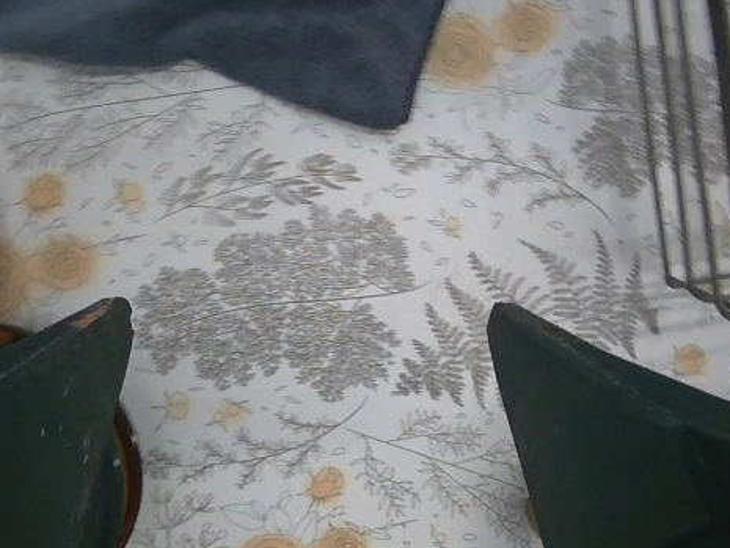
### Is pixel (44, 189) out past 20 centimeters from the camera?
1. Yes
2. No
1

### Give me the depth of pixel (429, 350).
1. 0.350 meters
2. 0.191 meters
1

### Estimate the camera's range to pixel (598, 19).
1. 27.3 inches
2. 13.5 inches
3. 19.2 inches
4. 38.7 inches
2

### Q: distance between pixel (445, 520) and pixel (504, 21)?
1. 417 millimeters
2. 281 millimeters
2

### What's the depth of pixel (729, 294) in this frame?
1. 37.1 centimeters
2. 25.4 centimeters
1

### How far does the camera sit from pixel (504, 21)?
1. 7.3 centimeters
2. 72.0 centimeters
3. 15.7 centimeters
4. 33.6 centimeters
4

